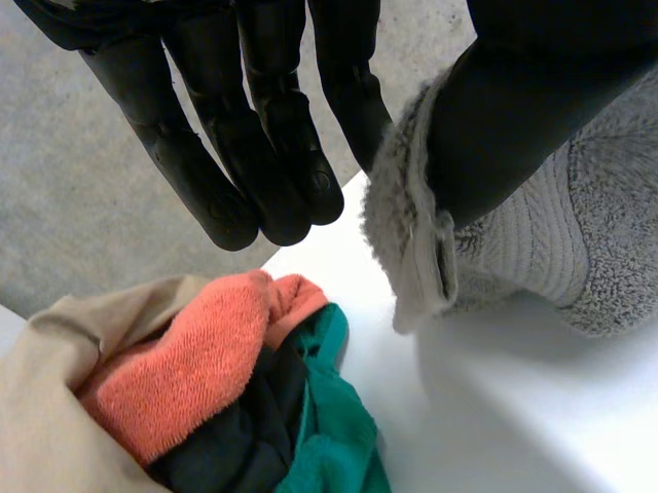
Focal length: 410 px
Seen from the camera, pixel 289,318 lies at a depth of 14 inches.
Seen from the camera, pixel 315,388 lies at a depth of 12 inches.
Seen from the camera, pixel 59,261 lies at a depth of 21 inches.
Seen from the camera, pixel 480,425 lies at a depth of 10 inches.
